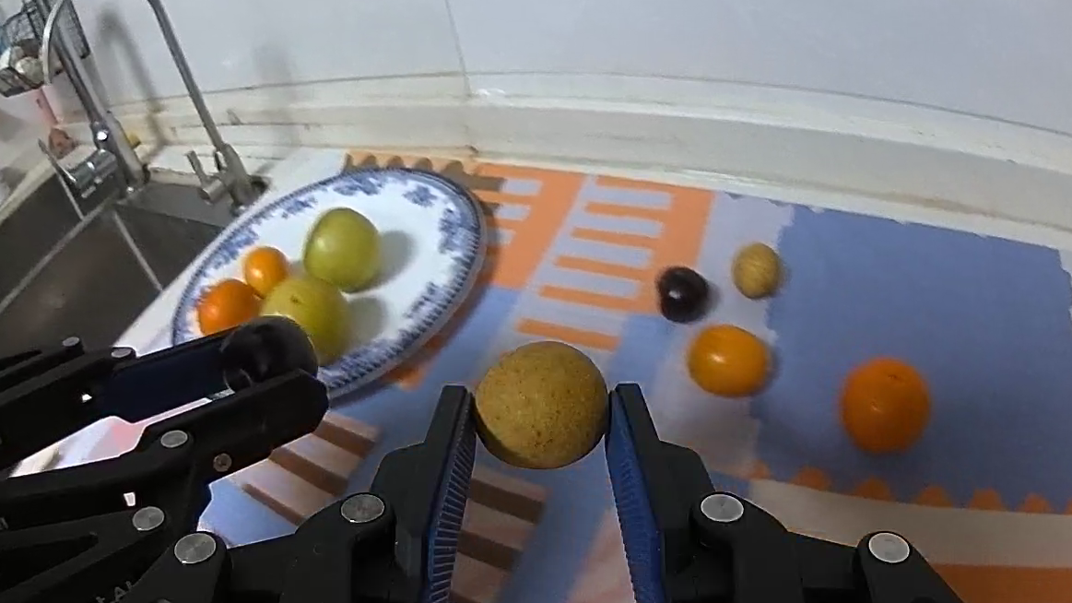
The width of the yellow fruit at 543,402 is 2.7 centimetres.
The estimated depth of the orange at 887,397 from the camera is 18.8 centimetres.
